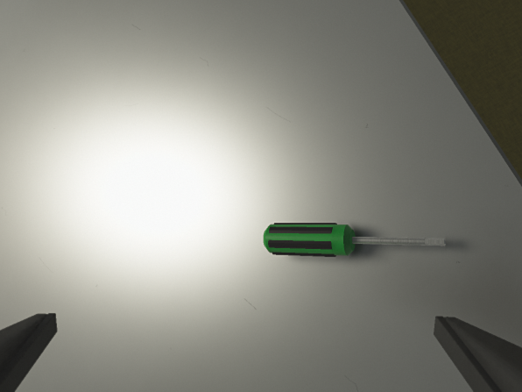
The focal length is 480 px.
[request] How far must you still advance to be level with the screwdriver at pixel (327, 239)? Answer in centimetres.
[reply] 15.2 cm.
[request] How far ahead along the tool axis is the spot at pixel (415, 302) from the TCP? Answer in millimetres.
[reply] 136 mm.
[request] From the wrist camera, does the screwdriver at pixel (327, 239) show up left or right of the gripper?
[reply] Right.
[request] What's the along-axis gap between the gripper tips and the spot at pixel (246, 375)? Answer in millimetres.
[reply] 162 mm.
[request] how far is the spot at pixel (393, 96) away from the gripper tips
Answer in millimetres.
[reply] 207 mm.
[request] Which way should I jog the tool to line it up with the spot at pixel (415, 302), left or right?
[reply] Right.
